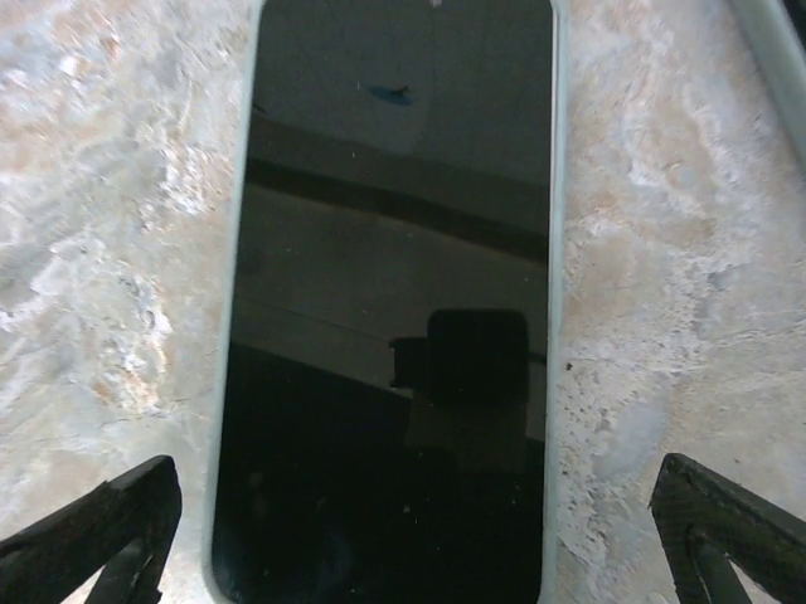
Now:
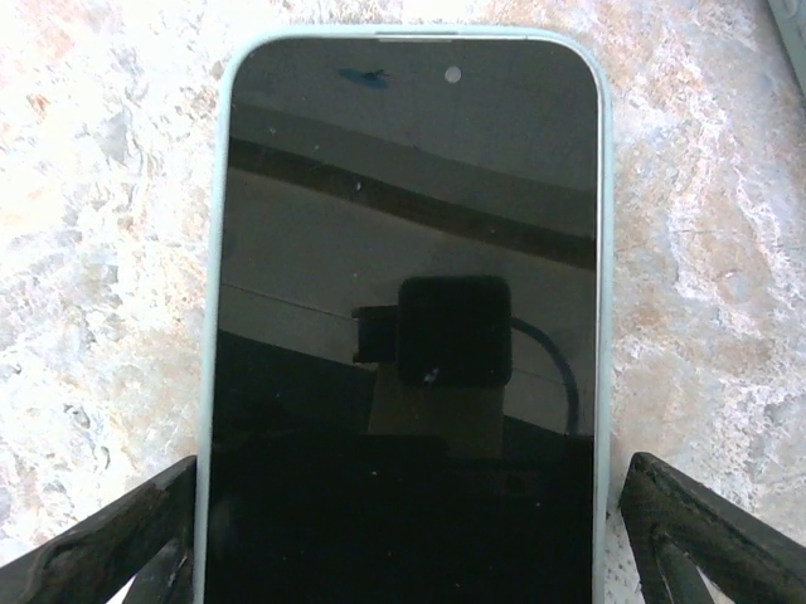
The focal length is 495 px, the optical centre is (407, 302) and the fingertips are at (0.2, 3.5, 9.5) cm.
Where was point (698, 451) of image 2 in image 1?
[650, 312]
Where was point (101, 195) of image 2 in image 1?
[155, 113]
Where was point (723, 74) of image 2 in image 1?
[670, 3]
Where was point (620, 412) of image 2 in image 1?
[581, 279]
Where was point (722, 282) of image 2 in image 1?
[670, 171]
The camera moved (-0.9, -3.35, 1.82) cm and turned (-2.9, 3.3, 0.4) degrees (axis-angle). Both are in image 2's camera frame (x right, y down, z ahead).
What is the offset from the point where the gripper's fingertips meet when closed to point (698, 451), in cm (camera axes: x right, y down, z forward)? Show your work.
Same point in image 1: (650, 312)
Lens distortion: small
With the camera's turn undone = (650, 312) rotated by (2.9, -3.3, -0.4) degrees = (616, 285)
Parallax in y = 285 − 451 = -166 px
Pixels from centre = 285 − 302 = -17 px
Depth = (focal length × move down − pixels from centre × move ahead) ÷ parallax = (495 × (-3.35) − (-17) × 1.82) ÷ (-166) = (-1658.25 − (-30.94)) ÷ (-166) = -1627.31 ÷ (-166) = 9.8 cm
Right of the camera = (x − centre x) × depth ÷ focal length = (698 − 407) × 9.8 ÷ 495 = 5.8 cm
Down from the camera = (y − centre y) × depth ÷ focal length = (451 − 302) × 9.8 ÷ 495 = 2.9 cm
Offset = (right, down, depth) − fingertips = (5.8, 2.9, 9.8) − (0.2, 3.5, 9.5) = (5.6, -0.6, 0.3) cm
Would the fingertips close on that exact spot? no
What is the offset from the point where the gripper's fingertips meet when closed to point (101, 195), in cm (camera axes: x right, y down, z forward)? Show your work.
Same point in image 1: (155, 113)
Lens distortion: small
With the camera's turn undone = (155, 113) rotated by (2.9, -3.3, -0.4) degrees = (111, 79)
Parallax in y = 79 − 195 = -116 px
Pixels from centre = 79 − 302 = -223 px
Depth = (focal length × move down − pixels from centre × move ahead) ÷ parallax = (495 × (-3.35) − (-223) × 1.82) ÷ (-116) = (-1658.25 − (-405.86)) ÷ (-116) = -1252.39 ÷ (-116) = 10.8 cm
Right of the camera = (x − centre x) × depth ÷ focal length = (101 − 407) × 10.8 ÷ 495 = -6.7 cm
Down from the camera = (y − centre y) × depth ÷ focal length = (195 − 302) × 10.8 ÷ 495 = -2.3 cm
Offset = (right, down, depth) − fingertips = (-6.7, -2.3, 10.8) − (0.2, 3.5, 9.5) = (-6.9, -5.8, 1.3) cm
Would the fingertips close on that exact spot? no
